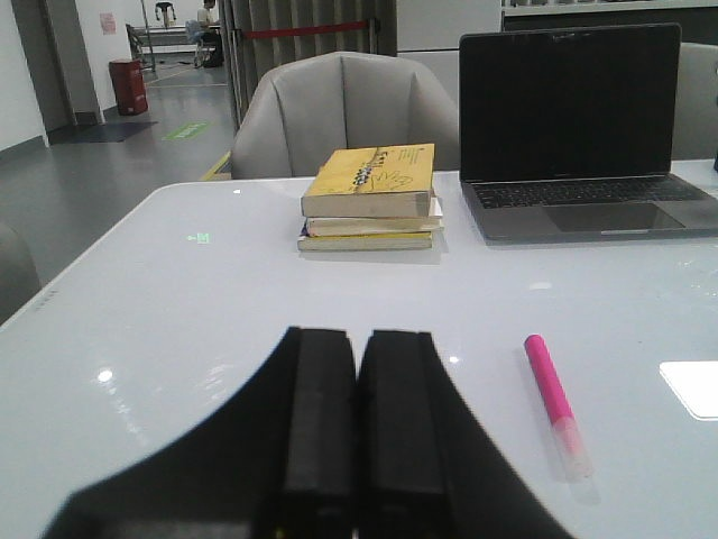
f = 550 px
Tell me the distance from the viewpoint to the surface at column 227, row 300. Report lengths in inches. Digits only.
=> 21.1
Could you estimate how far the surface at column 58, row 453 is from the camera? Report lengths in inches. Digits only.
=> 14.1
Which is the far one, the surface at column 70, row 316 or the surface at column 155, row 262?
=> surface at column 155, row 262
i need the depth for the surface at column 85, row 327
Report lengths in inches. Digits only.
=> 19.8
How far from the camera would you say the surface at column 261, row 495 is? Report lengths in inches. Digits only.
=> 2.7
